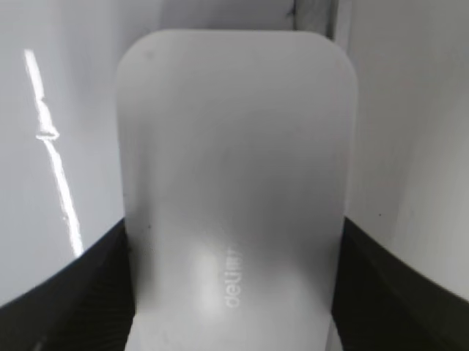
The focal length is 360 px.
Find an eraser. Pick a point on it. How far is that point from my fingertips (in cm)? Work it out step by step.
Where the fingertips would meet: pixel (232, 237), depth ≈ 12.1 cm
Eraser: pixel (234, 168), depth ≈ 9.7 cm
Ahead = object depth − fingertip depth = 9.7 − 12.1 = -2.4 cm
Right of the fingertips ≈ 0.1 cm
Down from the fingertips ≈ -2.4 cm
Straight-line distance = √(ahead² + right² + down²) = √((-2.4)² + 0.1² + (-2.4)²) = 3.4 cm
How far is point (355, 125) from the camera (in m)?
0.139
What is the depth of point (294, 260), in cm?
10.5
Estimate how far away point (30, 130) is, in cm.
14.5
